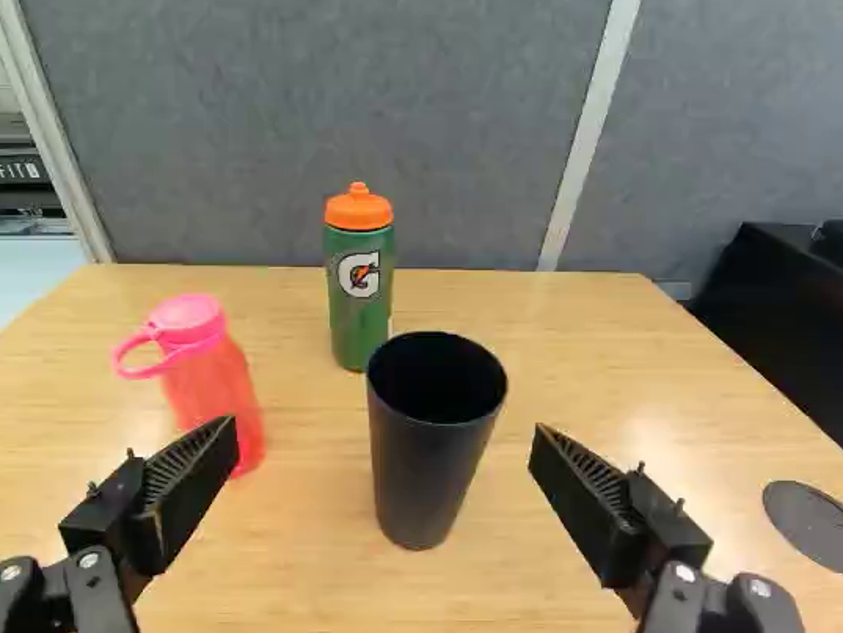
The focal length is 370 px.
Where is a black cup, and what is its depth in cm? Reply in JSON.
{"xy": [437, 384], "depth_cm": 29.6}
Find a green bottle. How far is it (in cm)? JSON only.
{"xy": [360, 217], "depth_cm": 36.5}
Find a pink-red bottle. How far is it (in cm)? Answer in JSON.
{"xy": [203, 371], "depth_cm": 28.4}
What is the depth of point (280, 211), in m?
0.678
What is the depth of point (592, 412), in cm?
44.4
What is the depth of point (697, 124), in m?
0.605
